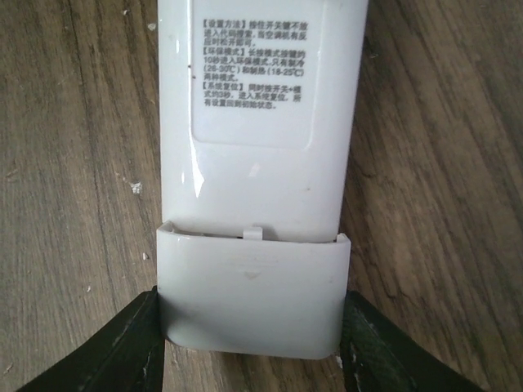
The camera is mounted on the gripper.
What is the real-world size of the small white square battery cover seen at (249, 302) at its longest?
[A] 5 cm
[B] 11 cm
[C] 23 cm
A

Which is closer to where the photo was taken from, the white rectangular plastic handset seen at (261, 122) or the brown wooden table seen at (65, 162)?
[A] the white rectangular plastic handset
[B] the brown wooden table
A

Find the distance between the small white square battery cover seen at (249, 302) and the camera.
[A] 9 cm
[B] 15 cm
A

